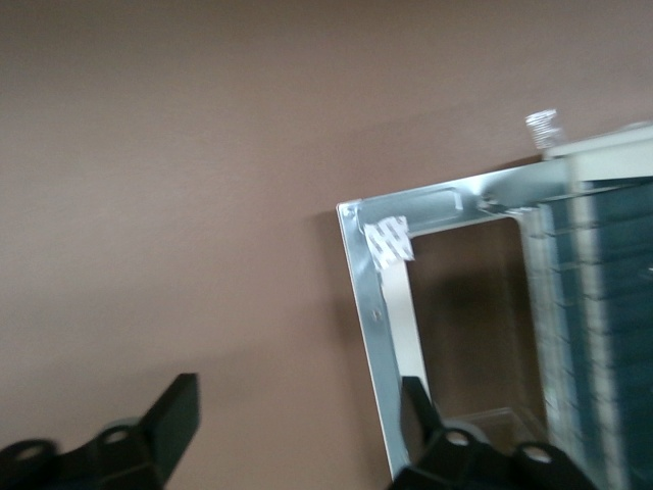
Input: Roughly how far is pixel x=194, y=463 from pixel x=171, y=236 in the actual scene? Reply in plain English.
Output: 0.200 m or so.
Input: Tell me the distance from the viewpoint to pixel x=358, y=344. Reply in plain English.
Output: Maybe 0.334 m.
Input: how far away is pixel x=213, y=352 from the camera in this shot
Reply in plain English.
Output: About 0.330 m from the camera.
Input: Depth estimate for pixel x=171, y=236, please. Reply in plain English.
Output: About 0.317 m.
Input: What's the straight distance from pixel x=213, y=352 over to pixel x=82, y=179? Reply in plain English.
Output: roughly 0.175 m
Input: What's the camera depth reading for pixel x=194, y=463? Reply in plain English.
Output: Close to 0.341 m.
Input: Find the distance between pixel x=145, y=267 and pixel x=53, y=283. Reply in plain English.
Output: Around 0.076 m.
